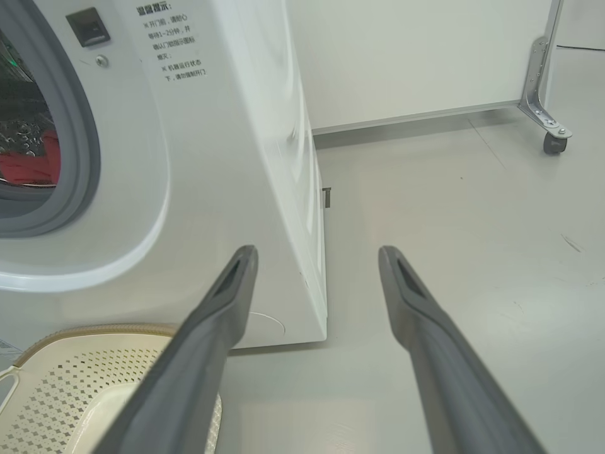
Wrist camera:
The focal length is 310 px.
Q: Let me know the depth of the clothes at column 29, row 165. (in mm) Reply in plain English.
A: Maybe 349 mm.
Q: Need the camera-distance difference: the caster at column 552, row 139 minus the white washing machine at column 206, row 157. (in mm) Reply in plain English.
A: Around 438 mm deeper.
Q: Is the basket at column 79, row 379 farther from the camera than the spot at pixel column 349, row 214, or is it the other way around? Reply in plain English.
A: Probably the spot at pixel column 349, row 214.
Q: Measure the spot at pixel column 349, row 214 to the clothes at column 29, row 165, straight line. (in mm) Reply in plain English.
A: My estimate is 535 mm.
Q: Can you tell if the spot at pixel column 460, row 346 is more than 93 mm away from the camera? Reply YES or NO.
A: NO
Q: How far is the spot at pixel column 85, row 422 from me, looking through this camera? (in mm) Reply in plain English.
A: Its depth is about 445 mm.
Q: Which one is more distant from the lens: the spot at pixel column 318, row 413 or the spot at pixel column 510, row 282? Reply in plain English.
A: My answer is the spot at pixel column 510, row 282.
